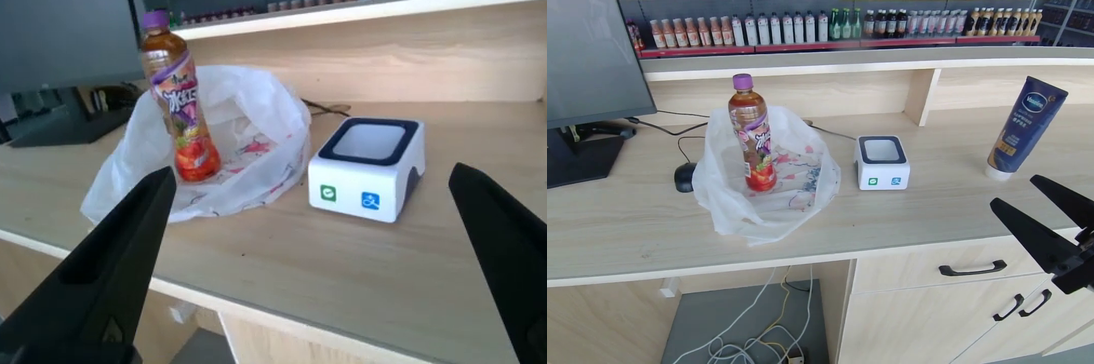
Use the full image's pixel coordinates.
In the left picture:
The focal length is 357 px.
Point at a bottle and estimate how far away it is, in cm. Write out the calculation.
Pixel: (180, 103)
Endpoints: (157, 102), (196, 90)
Span in pixels = √((196 - 157)² + (102 - 90)²) = 41 px
Physical span ≈ 5.2 cm
Distance from the camera = focal length × physical span / span in pixels = 357 × 5.2 / 41 = 45.3 cm
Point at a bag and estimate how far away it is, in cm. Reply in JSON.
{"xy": [258, 174], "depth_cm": 42.8}
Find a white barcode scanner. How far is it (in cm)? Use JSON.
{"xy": [370, 168], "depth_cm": 34.6}
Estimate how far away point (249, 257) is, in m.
0.356
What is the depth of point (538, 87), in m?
0.547
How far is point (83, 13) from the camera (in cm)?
69.6
